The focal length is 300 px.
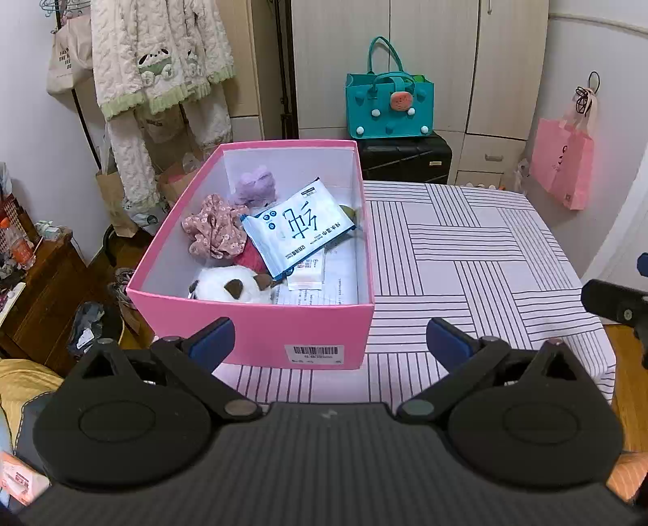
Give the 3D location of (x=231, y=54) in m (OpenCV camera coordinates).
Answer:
(-0.341, -0.707, 0.886)

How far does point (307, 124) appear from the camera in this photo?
1076mm

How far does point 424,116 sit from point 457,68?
0.292 metres

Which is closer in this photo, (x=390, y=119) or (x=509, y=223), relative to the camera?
(x=509, y=223)

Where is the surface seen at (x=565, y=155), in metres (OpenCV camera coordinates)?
(0.830, -0.330, 0.763)

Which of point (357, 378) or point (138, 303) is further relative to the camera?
point (357, 378)

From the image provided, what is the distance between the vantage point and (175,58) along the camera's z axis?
2.239 ft

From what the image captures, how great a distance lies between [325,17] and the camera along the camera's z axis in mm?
794

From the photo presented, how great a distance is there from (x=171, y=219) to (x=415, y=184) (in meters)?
0.404

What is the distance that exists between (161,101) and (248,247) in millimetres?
676

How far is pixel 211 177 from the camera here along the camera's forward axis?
0.378 meters

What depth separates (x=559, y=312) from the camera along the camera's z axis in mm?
301

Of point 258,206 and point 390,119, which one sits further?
point 390,119

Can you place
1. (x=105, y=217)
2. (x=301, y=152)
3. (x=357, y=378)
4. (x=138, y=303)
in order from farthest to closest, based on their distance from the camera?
1. (x=105, y=217)
2. (x=301, y=152)
3. (x=357, y=378)
4. (x=138, y=303)

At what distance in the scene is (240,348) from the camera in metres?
0.245

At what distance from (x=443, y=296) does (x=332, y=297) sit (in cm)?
13.0

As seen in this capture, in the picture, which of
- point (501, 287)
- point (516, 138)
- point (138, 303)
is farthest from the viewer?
point (516, 138)

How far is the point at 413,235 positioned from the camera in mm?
414

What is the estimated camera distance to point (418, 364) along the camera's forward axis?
10.75 inches

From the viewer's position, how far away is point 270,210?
339 mm

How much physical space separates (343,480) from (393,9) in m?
1.150

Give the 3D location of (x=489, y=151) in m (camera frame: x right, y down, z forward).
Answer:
(0.720, -0.435, 1.142)

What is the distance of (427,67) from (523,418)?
1.164 m
